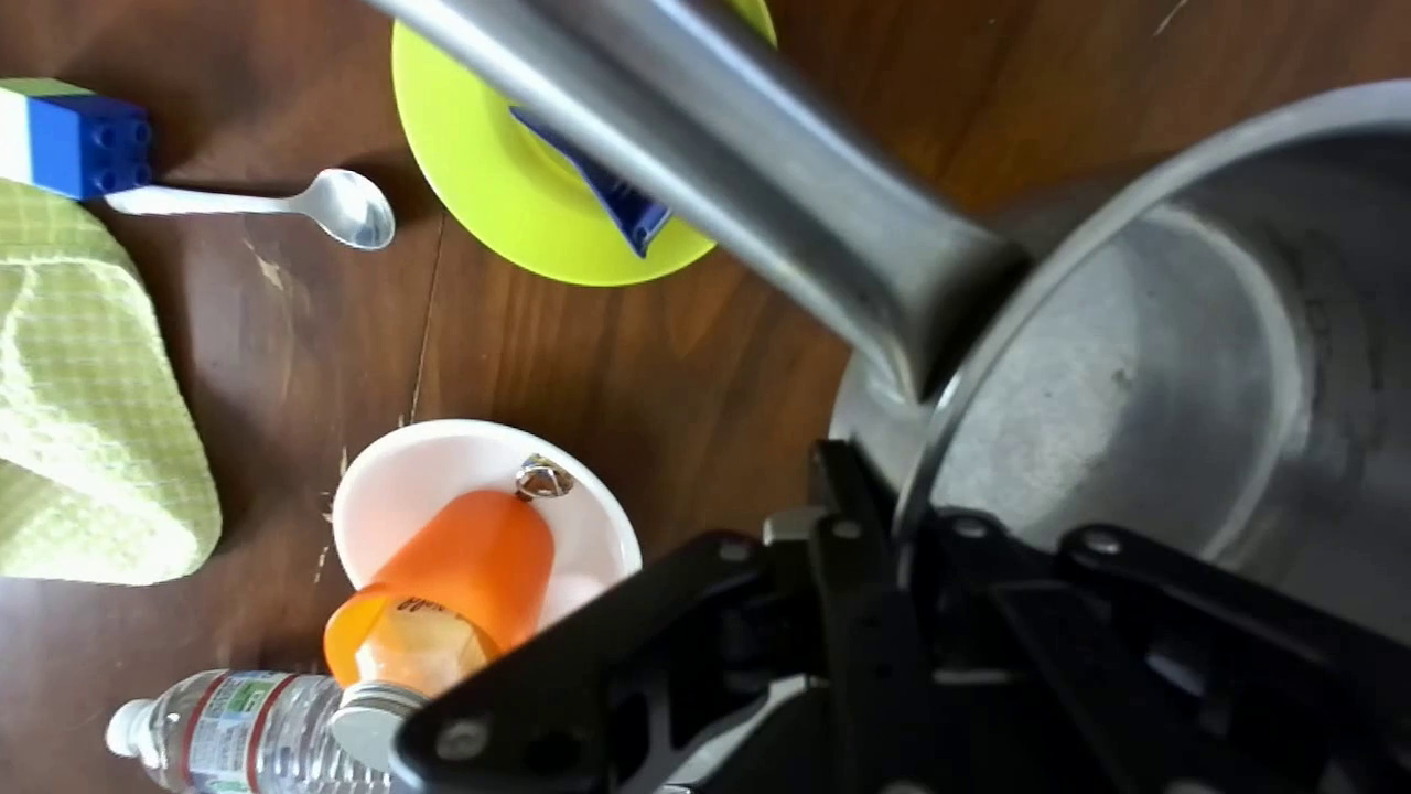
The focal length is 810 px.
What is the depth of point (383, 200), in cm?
31.6
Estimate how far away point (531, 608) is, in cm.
34.2
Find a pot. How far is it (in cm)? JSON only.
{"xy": [1129, 367], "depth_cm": 20.5}
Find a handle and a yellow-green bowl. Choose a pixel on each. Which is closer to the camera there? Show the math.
Handle: pixel (154, 200), depth ≈ 32.8 cm
Yellow-green bowl: pixel (512, 189), depth ≈ 27.3 cm
Depths: 27.3 < 32.8
Closer to the camera: yellow-green bowl
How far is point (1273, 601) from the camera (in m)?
0.11
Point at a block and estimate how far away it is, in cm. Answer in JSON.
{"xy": [75, 133], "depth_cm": 28.6}
